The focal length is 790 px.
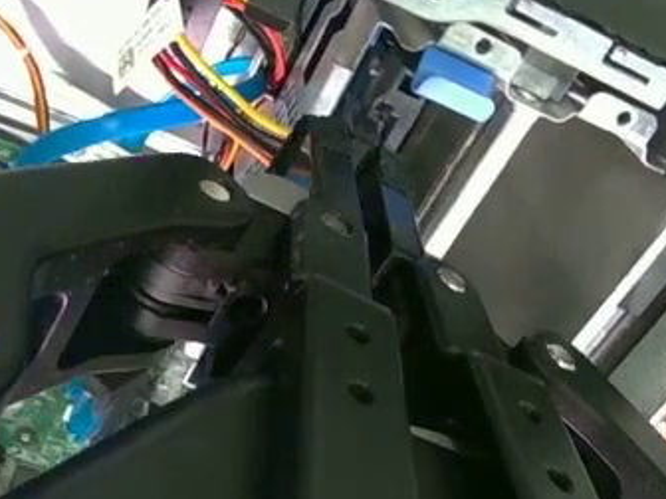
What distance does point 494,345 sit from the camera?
0.385 feet

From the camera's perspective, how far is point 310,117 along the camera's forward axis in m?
0.16

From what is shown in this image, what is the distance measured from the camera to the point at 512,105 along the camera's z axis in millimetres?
170

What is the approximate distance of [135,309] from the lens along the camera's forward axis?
10.8 cm

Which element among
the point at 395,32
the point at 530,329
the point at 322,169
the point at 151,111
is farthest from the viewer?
the point at 530,329

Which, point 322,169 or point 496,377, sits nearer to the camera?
point 496,377

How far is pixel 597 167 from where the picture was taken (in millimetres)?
233

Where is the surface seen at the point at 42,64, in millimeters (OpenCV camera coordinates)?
(-116, -74, 306)

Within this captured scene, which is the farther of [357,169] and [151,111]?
[151,111]

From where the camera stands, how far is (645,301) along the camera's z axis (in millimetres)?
182

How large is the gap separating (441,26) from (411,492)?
10.7 centimetres

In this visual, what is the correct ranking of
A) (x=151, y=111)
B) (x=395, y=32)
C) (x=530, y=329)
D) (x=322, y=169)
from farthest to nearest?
(x=530, y=329)
(x=151, y=111)
(x=395, y=32)
(x=322, y=169)

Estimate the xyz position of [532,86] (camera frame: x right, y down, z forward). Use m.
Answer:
(0.042, -0.035, 0.167)

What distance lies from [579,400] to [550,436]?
0.078 feet

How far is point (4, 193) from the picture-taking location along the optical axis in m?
0.09

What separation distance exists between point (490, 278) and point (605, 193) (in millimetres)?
63

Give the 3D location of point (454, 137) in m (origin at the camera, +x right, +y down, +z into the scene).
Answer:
(0.027, -0.025, 0.174)

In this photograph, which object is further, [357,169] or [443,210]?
[443,210]

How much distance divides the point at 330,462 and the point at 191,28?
126 mm

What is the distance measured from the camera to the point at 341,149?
150mm

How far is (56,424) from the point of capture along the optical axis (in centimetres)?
38.9

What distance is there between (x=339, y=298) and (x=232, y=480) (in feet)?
0.10

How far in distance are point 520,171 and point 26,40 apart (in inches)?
7.65
